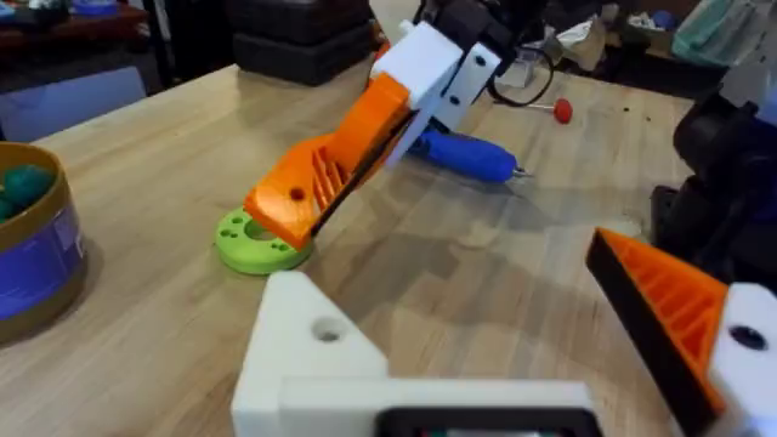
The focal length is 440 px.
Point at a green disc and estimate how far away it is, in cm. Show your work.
Pixel: (255, 253)
Opposite edges: (217, 228), (293, 267)
Apparent size = √((293 − 217)² + (267 − 228)²) = 85 px
Actual size ≈ 8.0 cm
Depth = focal length × actual size / apparent size = 440 × 8.0 / 85 = 41.4 cm
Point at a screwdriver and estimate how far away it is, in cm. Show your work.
Pixel: (474, 157)
Opposite edges: (465, 175), (477, 138)
Apparent size = √((477 − 465)² + (175 − 138)²) = 39 px
Actual size ≈ 4.6 cm
Depth = focal length × actual size / apparent size = 440 × 4.6 / 39 = 51.9 cm
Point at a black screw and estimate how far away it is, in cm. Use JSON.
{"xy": [748, 338], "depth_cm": 14.0}
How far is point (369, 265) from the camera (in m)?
0.410
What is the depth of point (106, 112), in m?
1.364
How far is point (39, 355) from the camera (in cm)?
31.3
